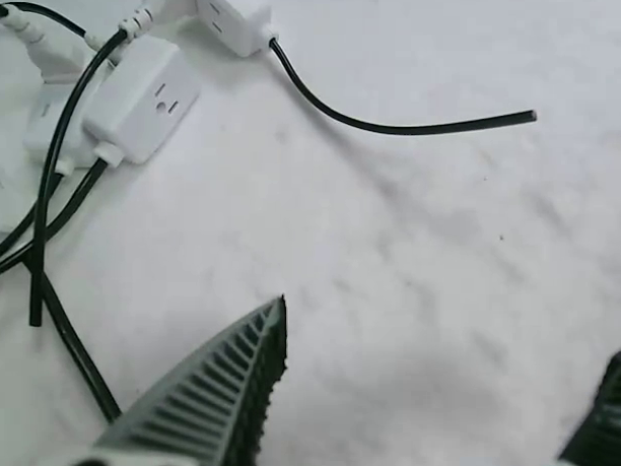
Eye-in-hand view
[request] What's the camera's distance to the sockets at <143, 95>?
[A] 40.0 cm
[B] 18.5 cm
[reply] [B]
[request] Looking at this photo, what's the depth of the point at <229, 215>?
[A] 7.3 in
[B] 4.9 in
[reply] [A]
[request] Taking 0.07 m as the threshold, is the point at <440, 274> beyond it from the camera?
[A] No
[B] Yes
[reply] [B]
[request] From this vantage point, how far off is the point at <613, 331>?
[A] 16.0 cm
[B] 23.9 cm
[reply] [A]
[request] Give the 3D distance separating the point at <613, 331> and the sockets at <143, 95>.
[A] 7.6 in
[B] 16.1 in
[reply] [A]
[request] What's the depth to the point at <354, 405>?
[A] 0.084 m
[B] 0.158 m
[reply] [B]
